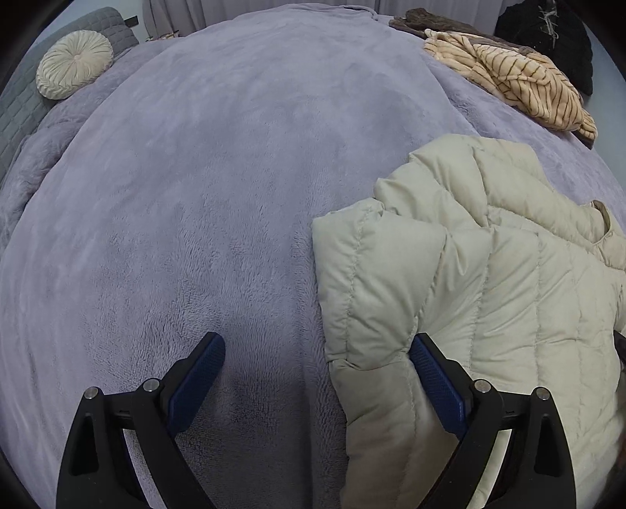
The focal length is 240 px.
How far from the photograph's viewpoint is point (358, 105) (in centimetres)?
16.6

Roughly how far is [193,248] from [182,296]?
2.6 centimetres

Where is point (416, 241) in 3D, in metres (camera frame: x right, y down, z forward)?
(0.040, -0.010, 0.089)

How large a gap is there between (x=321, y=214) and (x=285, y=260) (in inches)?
1.24

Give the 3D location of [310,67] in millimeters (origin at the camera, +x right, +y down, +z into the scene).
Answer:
(-5, -216, 195)

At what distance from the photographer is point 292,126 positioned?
0.150 metres

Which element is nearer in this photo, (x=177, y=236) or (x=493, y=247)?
(x=493, y=247)

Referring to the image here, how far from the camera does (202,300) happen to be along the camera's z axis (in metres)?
0.102

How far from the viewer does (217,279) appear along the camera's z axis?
106 millimetres

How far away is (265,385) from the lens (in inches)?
3.49

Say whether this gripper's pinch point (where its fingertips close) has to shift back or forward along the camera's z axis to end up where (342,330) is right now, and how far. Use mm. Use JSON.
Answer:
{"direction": "back", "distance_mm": 42}

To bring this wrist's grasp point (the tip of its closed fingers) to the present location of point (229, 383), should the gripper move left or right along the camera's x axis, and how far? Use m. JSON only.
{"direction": "left", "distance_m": 0.036}

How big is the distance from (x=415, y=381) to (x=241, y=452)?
0.259ft

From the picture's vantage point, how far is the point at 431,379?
77 mm

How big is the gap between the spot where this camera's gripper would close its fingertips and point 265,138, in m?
0.128

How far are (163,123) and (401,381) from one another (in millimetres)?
270

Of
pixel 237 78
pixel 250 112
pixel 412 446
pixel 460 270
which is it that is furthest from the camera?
pixel 237 78

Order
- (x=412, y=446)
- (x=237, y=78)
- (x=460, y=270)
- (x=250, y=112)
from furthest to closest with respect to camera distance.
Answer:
(x=237, y=78)
(x=250, y=112)
(x=460, y=270)
(x=412, y=446)

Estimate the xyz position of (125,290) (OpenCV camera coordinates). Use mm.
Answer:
(-105, 13, 103)

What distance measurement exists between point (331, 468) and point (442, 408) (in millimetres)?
53

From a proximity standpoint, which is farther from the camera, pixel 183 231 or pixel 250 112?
pixel 250 112

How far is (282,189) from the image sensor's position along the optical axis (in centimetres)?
12.7

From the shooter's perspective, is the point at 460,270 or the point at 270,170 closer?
the point at 460,270

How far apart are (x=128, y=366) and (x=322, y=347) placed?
0.099m

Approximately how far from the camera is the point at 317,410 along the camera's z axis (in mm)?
86

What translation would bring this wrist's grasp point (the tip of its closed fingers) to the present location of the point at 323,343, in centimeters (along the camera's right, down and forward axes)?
(0.4, -0.3, -3.4)

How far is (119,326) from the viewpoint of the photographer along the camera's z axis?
0.094 m
